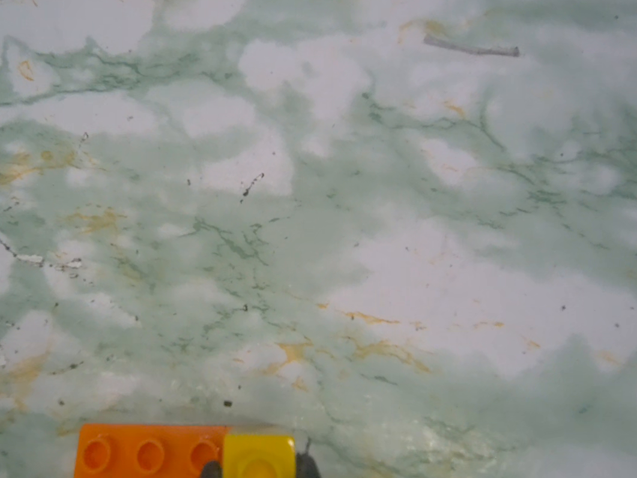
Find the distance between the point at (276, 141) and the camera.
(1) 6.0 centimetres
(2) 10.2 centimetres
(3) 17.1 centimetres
3
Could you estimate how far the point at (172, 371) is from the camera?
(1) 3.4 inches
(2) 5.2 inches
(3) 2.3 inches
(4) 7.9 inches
2
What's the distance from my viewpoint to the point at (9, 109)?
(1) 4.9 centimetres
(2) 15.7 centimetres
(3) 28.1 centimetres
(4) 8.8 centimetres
2
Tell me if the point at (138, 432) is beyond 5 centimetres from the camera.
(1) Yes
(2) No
1
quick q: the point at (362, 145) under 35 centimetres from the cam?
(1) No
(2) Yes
2
